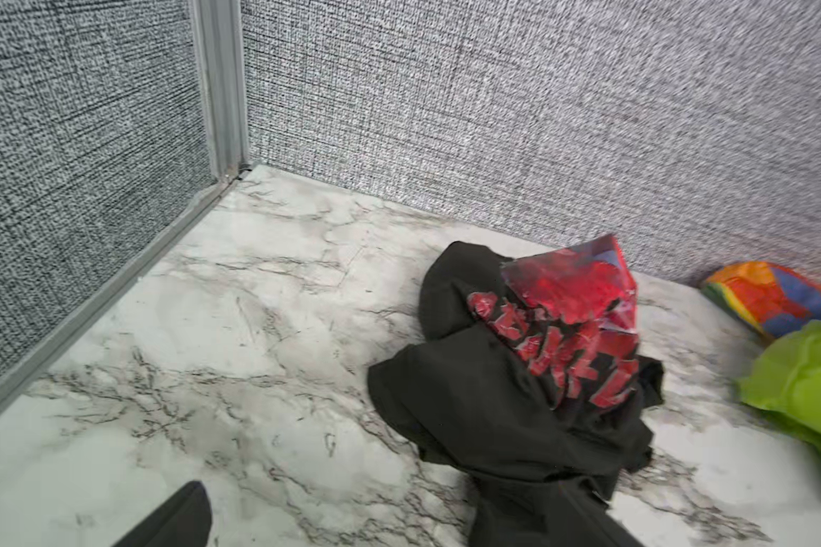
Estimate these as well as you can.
Along the approach axis, how far is the cloth at pixel column 460, row 394 ahead of the jaws? A rough figure will do. -> 0.12 m
Gripper aimed at the cloth at pixel column 460, row 394, within 0.047 m? -> no
